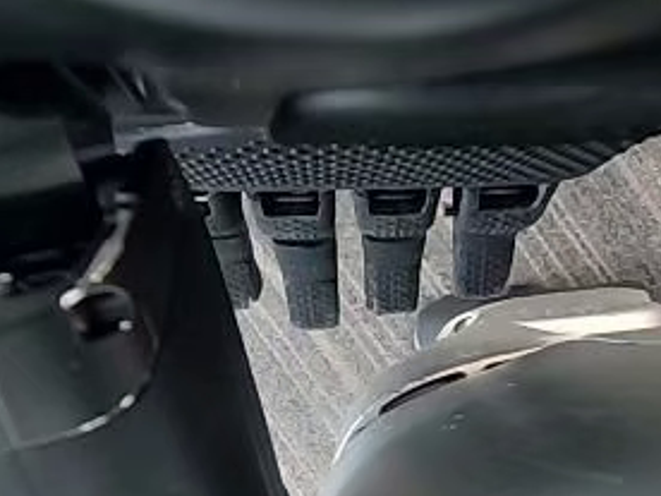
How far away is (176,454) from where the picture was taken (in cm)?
6.1

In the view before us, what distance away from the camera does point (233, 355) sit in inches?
2.74

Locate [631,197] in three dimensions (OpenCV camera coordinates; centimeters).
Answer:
(24.7, -3.9, 61.4)

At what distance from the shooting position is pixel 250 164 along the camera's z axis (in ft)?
0.28

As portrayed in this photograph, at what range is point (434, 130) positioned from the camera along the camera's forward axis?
0.07 m

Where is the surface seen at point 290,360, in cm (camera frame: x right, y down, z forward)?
(-3.5, 9.9, 62.3)

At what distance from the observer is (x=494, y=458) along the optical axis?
0.10 m

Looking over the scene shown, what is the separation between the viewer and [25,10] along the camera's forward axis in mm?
51

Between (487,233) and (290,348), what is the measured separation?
0.48 meters

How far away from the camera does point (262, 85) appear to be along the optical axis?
0.06 meters

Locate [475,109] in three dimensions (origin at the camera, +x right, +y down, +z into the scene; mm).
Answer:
(12, -11, 62)

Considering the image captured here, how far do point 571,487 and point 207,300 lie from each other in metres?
0.05

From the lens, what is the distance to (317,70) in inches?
2.25

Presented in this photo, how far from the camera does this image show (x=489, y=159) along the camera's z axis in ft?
0.30

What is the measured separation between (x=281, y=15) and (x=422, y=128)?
0.059ft

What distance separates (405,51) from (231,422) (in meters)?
0.04

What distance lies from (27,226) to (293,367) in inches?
22.55
